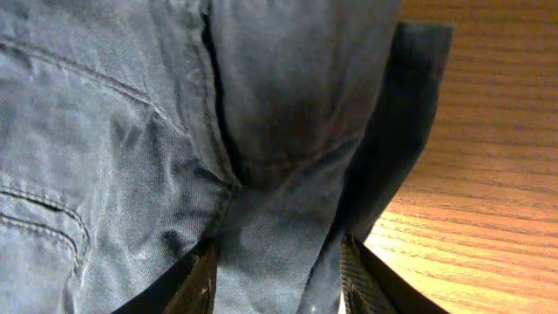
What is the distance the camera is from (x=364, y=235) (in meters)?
0.115

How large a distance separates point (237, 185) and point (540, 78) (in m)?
0.110

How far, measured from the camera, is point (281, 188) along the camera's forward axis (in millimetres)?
114

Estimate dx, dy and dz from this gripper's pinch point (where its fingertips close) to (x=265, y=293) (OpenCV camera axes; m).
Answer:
(-0.005, 0.026, 0.029)

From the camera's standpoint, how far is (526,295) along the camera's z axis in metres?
0.109

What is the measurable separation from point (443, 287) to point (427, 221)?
0.102 ft

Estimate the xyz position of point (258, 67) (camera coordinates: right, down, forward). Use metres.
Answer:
(-0.007, -0.032, 0.103)

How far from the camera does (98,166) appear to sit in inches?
5.15

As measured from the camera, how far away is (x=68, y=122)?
0.129 metres

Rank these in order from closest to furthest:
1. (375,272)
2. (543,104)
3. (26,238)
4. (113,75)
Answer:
1. (375,272)
2. (543,104)
3. (113,75)
4. (26,238)

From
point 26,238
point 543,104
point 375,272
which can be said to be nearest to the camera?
point 375,272

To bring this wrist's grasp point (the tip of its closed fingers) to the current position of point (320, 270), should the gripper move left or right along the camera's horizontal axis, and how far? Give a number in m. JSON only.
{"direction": "right", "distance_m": 0.019}

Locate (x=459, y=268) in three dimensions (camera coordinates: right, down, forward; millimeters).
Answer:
(73, 45, 112)

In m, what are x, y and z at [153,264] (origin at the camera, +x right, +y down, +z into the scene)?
(-0.057, 0.051, 0.132)

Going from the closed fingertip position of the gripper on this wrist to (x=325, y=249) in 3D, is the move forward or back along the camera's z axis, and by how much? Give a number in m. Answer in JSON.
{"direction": "forward", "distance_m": 0.021}

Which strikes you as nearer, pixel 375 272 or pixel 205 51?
pixel 375 272

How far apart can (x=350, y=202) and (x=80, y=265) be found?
139 millimetres

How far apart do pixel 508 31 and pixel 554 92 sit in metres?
0.025

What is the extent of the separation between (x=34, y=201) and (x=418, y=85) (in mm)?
183

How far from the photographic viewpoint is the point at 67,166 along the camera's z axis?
13.5 centimetres

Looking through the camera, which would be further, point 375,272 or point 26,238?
point 26,238

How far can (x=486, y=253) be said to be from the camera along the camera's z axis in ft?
0.354

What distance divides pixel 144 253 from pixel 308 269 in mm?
76

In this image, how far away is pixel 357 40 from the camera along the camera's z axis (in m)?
0.095

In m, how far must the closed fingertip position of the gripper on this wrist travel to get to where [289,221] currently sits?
0.023

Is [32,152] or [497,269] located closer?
[497,269]

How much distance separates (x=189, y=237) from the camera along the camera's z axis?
0.412ft
